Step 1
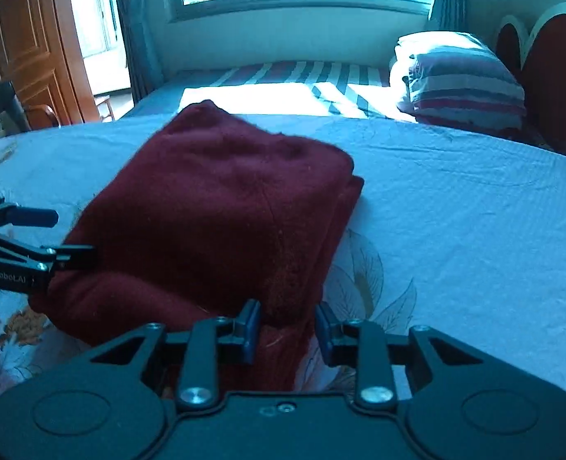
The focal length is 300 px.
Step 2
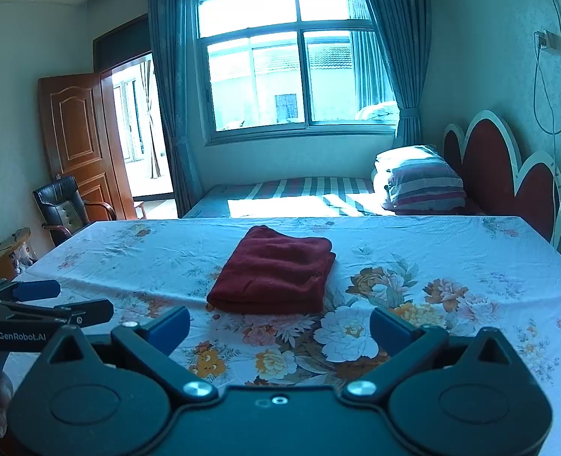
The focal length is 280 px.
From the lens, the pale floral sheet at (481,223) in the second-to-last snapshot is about 0.253 m away.
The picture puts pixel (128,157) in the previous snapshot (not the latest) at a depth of 0.400 m.
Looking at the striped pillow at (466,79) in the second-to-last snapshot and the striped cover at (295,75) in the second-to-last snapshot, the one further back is the striped cover.
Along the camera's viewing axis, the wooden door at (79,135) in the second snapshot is 2.067 m out.
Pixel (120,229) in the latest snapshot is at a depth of 0.966 m.
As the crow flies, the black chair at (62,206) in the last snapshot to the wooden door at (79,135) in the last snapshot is 0.777 m.
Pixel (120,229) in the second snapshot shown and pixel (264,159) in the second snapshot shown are 1.564 m apart.
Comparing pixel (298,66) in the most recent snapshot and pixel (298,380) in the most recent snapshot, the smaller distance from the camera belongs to pixel (298,380) in the most recent snapshot.
